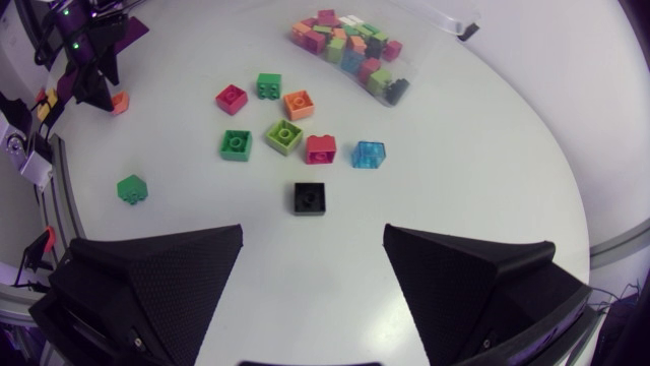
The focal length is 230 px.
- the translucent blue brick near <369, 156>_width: 3.8 cm.
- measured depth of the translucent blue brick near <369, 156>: 25.7 cm.
